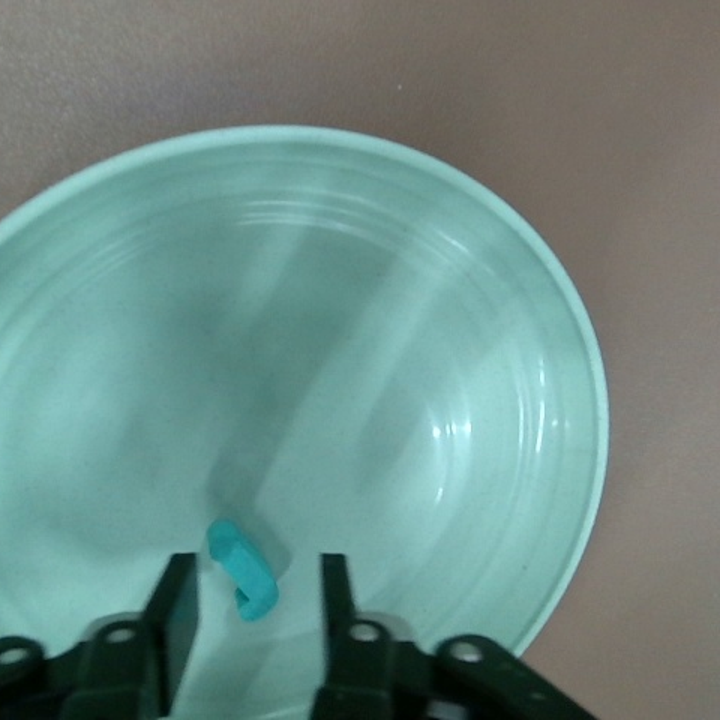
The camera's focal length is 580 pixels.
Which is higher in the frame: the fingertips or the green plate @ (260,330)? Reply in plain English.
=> In the frame, the green plate @ (260,330) appears higher than the fingertips.
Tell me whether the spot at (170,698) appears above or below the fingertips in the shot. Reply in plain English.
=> The spot at (170,698) appears below the fingertips in the shot.
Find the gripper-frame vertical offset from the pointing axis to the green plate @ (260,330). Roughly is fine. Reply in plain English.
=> 7 cm up in the wrist view.
